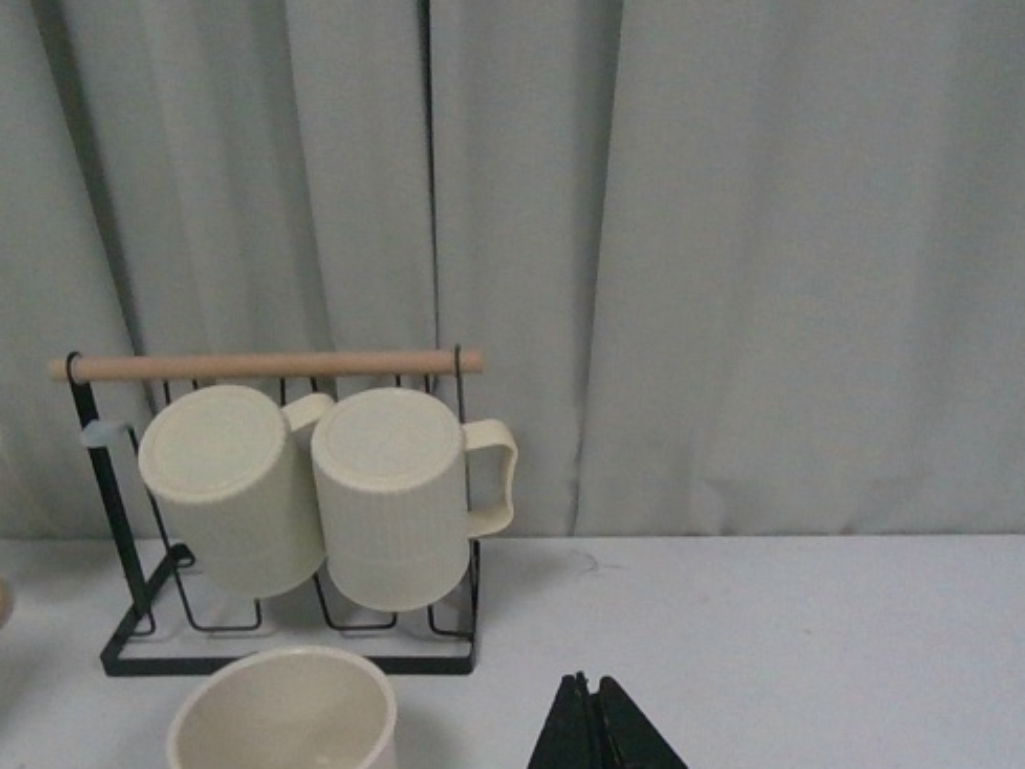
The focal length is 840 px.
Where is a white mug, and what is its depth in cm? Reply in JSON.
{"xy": [390, 447], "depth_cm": 40.8}
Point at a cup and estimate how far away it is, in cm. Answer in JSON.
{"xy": [284, 761], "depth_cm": 41.0}
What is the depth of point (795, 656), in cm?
50.2
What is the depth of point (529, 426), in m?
0.557
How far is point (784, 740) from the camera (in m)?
0.445
